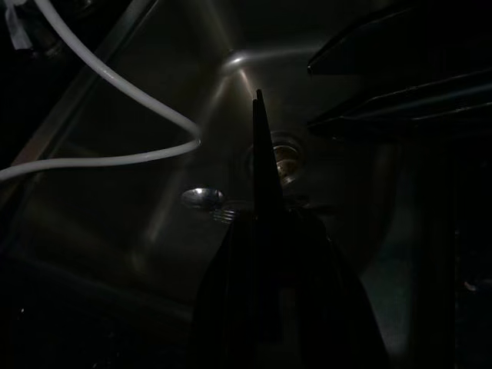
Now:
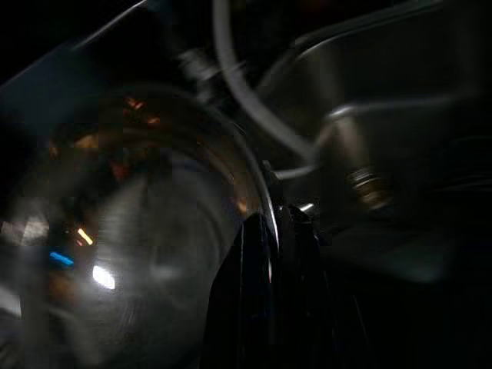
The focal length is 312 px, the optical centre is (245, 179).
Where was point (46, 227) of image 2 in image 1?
out of view
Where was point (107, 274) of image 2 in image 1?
out of view
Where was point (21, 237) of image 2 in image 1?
out of view
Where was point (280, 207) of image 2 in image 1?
on the gripper
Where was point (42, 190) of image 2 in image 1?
out of view
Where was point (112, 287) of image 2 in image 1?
out of view
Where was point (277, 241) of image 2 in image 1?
on the gripper
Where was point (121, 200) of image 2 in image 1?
out of view
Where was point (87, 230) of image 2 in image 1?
out of view
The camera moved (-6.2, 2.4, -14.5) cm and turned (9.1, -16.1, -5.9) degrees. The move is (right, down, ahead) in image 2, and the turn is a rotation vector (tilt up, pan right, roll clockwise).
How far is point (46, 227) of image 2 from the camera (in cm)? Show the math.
In image 1: out of view, so can't triangulate
Estimated depth ≈ 17.9 cm
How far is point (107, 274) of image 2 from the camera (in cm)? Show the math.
In image 1: out of view, so can't triangulate
Estimated depth ≈ 16.9 cm
